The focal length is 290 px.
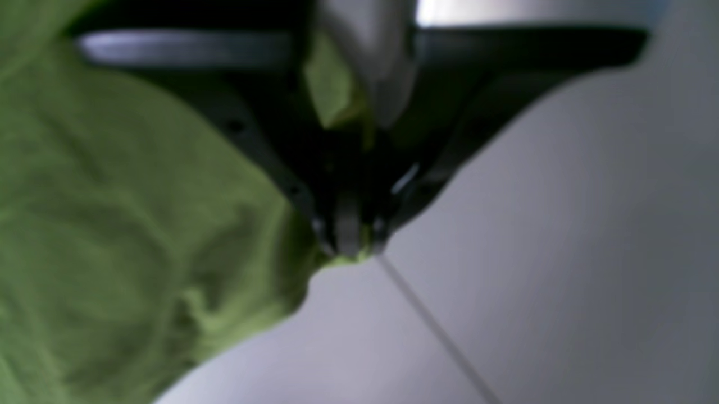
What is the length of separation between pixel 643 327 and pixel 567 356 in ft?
0.118

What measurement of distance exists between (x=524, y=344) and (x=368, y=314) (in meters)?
0.069

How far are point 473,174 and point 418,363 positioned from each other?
8.8 centimetres

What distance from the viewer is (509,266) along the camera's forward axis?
0.416 feet

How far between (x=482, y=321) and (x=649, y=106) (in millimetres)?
110

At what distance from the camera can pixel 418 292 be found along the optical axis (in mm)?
128

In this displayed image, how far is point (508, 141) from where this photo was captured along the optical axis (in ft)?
0.394

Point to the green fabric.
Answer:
(113, 225)

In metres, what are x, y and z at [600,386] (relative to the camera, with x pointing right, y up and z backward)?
(0.108, -0.083, -0.133)

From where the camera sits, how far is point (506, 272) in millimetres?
127

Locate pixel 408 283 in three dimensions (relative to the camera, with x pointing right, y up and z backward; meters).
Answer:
(0.022, -0.037, -0.128)

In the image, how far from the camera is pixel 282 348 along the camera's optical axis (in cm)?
13.2

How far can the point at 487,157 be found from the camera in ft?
0.396

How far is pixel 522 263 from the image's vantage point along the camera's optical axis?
126 mm

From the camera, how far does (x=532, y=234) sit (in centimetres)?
12.5
